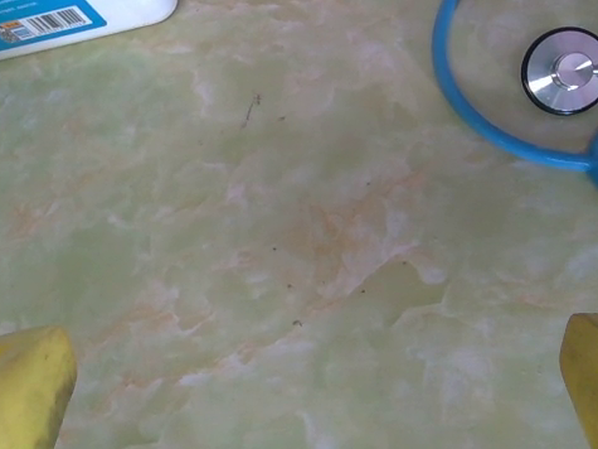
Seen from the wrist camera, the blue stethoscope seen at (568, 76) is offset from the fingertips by 13.2 cm right.
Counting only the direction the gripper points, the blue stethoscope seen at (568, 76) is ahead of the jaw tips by 17.4 cm.
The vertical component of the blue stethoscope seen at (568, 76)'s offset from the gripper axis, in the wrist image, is 0.3 cm up.
